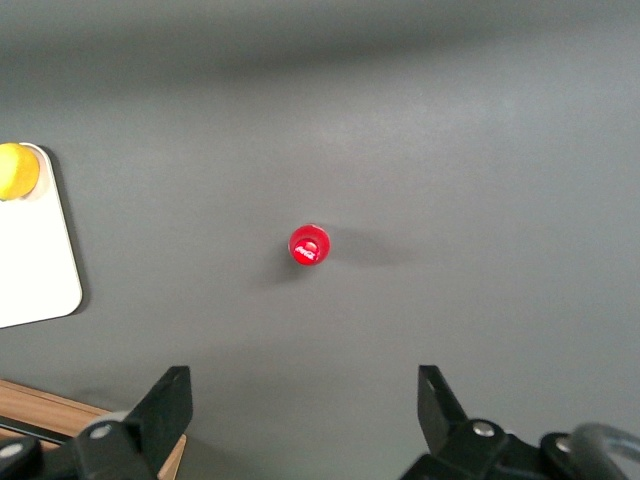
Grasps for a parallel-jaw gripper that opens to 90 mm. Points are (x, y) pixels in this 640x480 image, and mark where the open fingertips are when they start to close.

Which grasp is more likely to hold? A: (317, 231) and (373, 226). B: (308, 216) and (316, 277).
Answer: B

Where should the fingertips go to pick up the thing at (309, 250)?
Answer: [[278, 249], [334, 239]]

